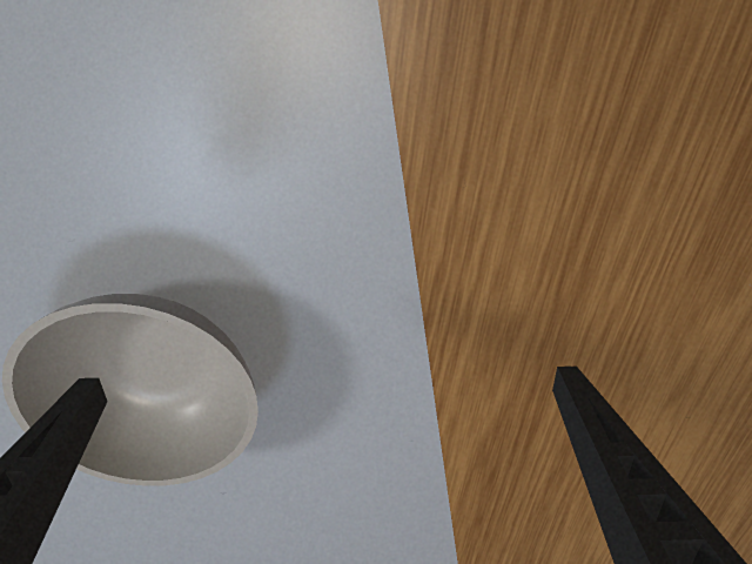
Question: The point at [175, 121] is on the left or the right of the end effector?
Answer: left

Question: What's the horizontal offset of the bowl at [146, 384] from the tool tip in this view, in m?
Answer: left 0.076 m

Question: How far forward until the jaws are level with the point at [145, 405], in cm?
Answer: 6.6 cm

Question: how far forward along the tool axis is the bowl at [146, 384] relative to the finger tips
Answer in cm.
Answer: 6.8 cm

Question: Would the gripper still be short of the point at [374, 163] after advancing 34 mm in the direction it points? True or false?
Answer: true

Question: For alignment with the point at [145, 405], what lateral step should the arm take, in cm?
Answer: left 7.7 cm

